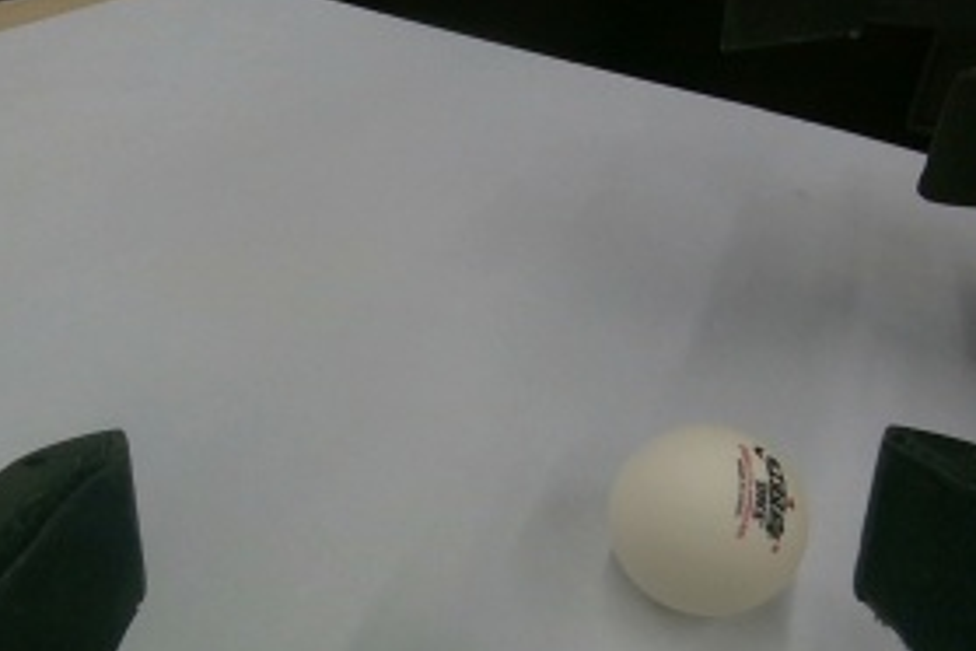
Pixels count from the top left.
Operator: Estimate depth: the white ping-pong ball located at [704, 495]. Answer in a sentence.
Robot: The white ping-pong ball located at [704, 495] lies at roughly 0.147 m from the camera.
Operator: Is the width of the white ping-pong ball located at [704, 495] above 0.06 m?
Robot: No.
